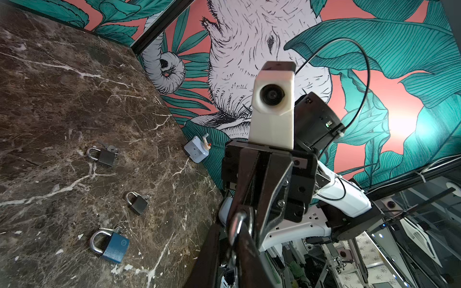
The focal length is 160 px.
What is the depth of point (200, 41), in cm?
67.2
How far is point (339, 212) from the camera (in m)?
0.38
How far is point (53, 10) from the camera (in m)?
0.42
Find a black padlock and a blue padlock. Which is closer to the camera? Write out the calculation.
Black padlock: pixel (138, 206), depth ≈ 35.9 cm
Blue padlock: pixel (114, 252), depth ≈ 28.0 cm
Comparison: 28.0 < 35.9
Answer: blue padlock
